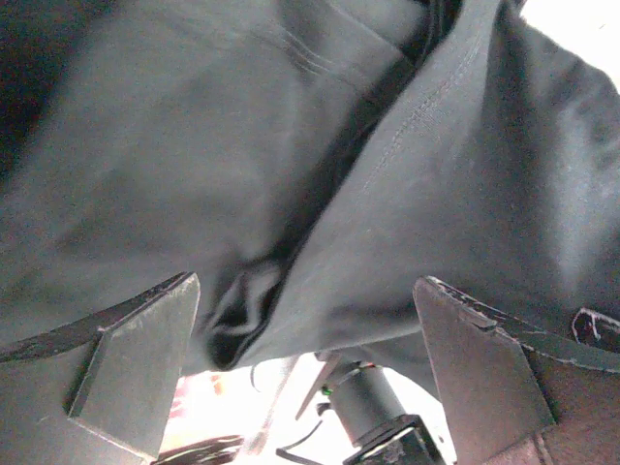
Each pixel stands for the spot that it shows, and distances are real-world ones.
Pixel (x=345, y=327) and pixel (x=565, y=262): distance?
5.2 inches
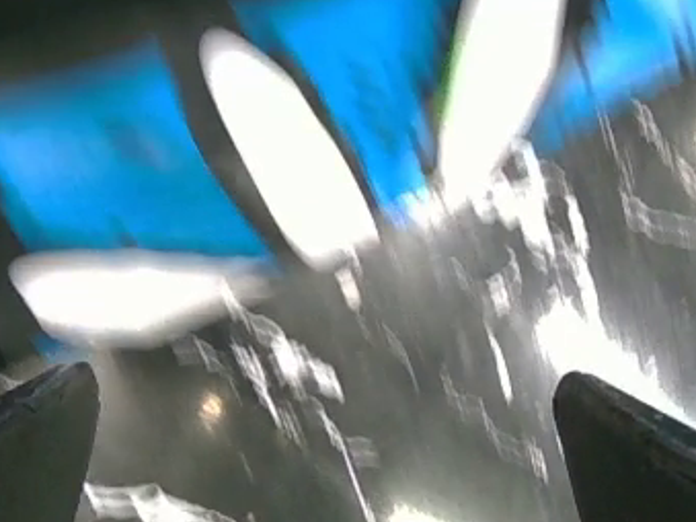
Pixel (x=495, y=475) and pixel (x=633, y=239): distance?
4.1 inches
